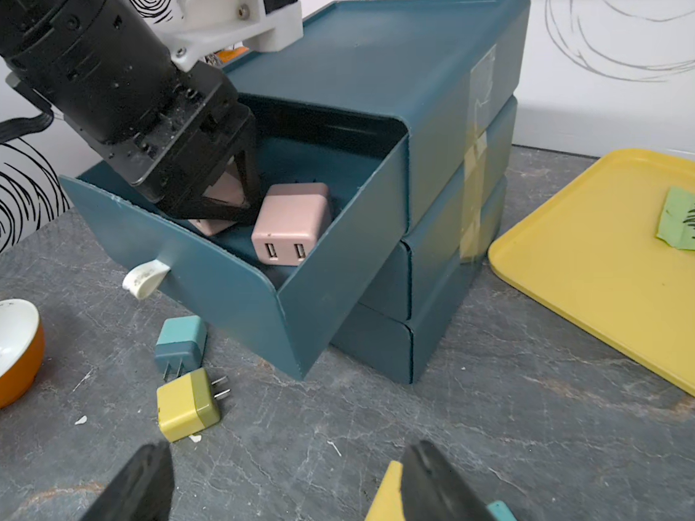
What is the true 3D distance from the open top drawer at x=231, y=299 to pixel x=277, y=315? Measure in cm. Reply in plain English.
Best guess: 3 cm.
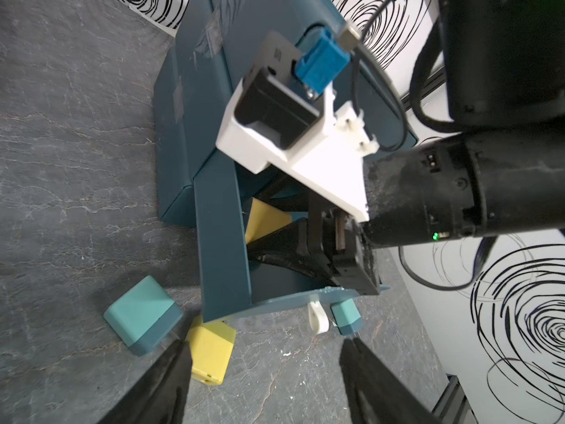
What is the true 3D distance from the teal plug at x=141, y=316 to pixel x=135, y=259? Measure in cm. Reply in plain English.
Best guess: 6 cm.
